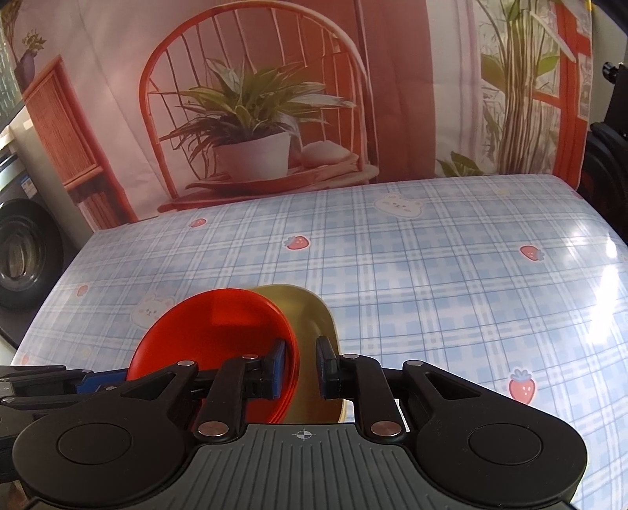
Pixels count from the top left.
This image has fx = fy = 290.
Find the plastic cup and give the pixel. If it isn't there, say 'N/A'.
N/A

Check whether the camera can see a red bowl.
yes

